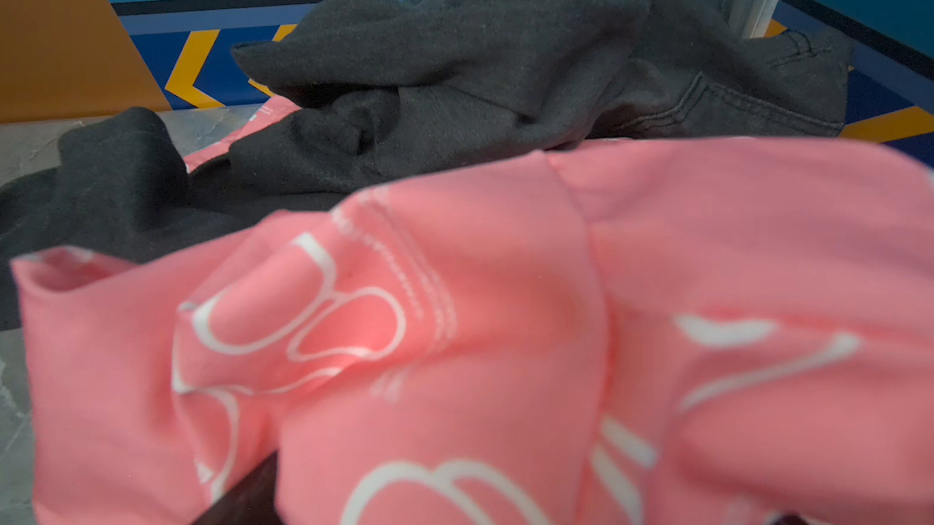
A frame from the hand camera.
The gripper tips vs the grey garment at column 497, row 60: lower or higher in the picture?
lower

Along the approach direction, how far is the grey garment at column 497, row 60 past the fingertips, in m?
0.107m

